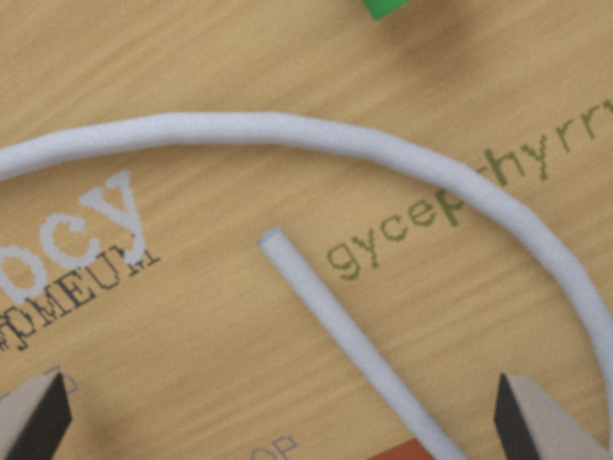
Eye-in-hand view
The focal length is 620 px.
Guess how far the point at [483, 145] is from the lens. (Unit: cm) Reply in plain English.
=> The scene depth at the point at [483, 145] is 12.5 centimeters.
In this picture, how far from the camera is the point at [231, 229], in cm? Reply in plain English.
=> As far as I can tell, the point at [231, 229] is 13.5 centimeters from the camera.
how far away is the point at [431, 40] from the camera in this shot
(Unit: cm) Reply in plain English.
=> Looking through the camera, the point at [431, 40] is about 11.8 centimeters away.
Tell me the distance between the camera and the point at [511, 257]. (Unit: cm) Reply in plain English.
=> Seen from the camera, the point at [511, 257] lies at a depth of 13.4 centimeters.
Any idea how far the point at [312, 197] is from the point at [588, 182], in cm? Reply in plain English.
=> distance from the point at [312, 197] to the point at [588, 182] is roughly 5.7 centimeters
